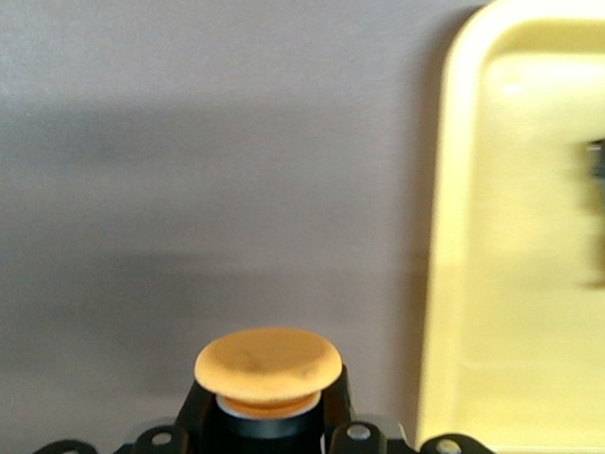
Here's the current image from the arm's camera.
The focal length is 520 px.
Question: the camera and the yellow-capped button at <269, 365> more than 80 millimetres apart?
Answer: Yes.

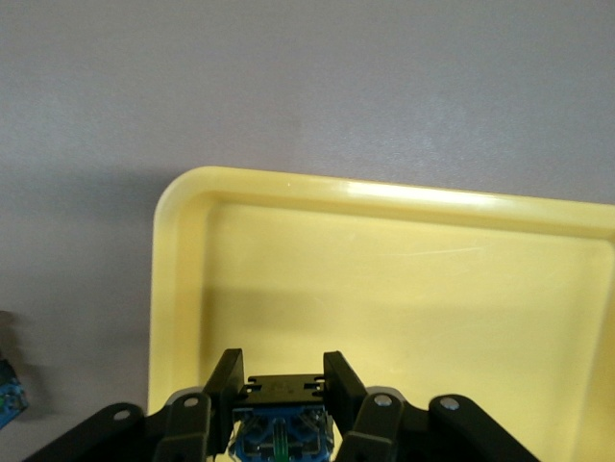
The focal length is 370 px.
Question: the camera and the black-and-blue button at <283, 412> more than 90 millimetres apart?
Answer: Yes.

